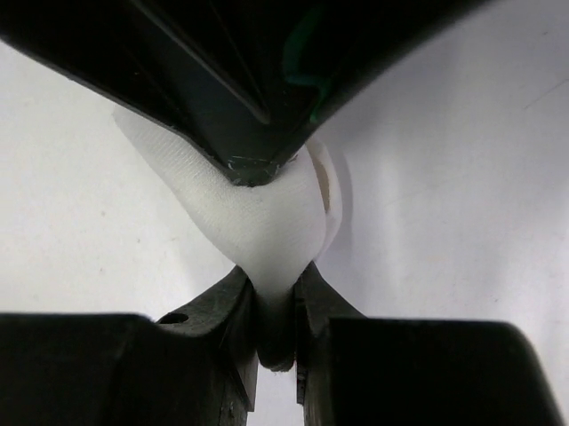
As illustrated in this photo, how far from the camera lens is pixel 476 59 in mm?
115

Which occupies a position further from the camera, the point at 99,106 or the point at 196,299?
the point at 99,106

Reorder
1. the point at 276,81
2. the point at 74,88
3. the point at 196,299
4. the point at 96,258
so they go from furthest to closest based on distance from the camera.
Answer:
the point at 96,258 → the point at 74,88 → the point at 196,299 → the point at 276,81

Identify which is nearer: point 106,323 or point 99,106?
point 106,323

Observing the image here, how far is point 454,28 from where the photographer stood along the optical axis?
4.41 inches

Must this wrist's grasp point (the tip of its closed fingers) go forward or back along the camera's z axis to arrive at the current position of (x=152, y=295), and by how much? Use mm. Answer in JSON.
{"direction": "forward", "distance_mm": 23}

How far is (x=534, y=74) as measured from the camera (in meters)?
0.12

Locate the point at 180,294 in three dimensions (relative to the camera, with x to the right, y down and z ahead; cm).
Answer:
(-5.4, 4.0, 17.0)

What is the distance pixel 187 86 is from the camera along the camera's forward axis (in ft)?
0.24

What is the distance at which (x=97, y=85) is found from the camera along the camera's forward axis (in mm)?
64

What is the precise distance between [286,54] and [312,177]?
59 millimetres

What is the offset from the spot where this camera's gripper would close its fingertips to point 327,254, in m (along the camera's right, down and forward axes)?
(0.021, 0.000, 0.003)

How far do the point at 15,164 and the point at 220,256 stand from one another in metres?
0.10

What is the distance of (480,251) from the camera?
145 mm

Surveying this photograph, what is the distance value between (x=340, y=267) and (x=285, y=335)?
0.05 metres

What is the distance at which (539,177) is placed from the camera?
5.10 inches

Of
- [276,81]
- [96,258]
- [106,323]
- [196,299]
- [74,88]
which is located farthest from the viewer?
[96,258]

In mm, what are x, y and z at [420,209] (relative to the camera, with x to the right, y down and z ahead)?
(51, -1, 139)

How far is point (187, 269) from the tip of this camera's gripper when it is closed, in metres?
0.05

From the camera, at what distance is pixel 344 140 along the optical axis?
13.1 centimetres

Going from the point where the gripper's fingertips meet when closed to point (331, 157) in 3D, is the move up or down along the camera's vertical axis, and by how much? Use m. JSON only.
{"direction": "up", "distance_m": 0.039}

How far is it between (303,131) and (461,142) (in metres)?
0.07

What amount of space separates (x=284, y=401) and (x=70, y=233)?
143 mm

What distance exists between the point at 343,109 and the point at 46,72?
0.367 feet

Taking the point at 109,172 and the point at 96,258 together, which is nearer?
the point at 109,172

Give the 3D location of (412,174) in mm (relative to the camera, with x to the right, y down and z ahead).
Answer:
(46, -14, 134)

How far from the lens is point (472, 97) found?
12.0cm
